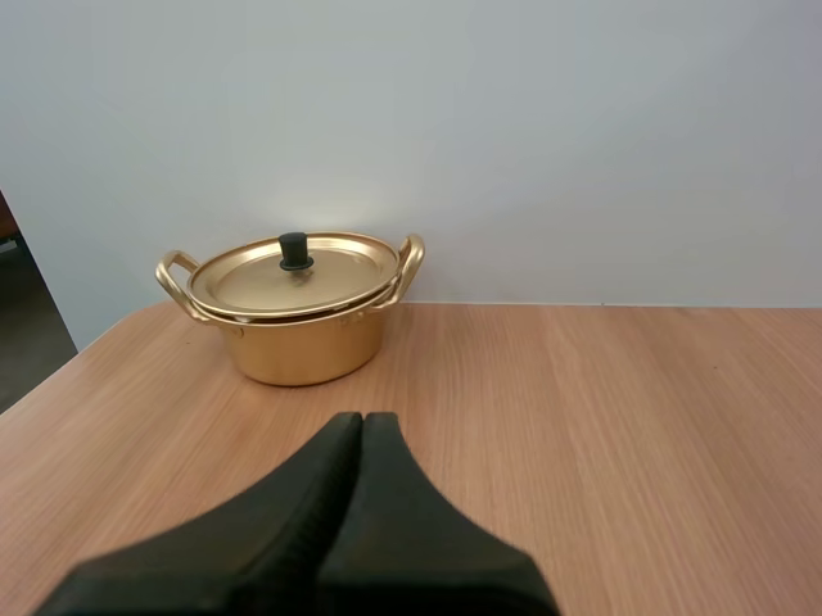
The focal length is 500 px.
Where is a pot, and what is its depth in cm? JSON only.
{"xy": [301, 320], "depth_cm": 35.0}
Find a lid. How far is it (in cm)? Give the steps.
Location: (292, 275)
Endpoints: (190, 291), (397, 257)
Apparent span = √((397 - 190)² + (291 - 257)²) = 210 px
Real span ≈ 16.4 cm
Distance from the camera = focal length × real span / apparent span = 500 × 16.4 / 210 = 39.0 cm
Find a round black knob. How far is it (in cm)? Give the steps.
Location: (292, 243)
Endpoints: (294, 232), (297, 269)
Apparent span = √((297 - 294)² + (269 - 232)²) = 37 px
Real span ≈ 3.0 cm
Distance from the camera = focal length × real span / apparent span = 500 × 3.0 / 37 = 40.5 cm
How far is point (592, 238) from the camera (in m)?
0.463
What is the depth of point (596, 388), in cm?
37.7
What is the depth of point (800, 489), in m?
0.285
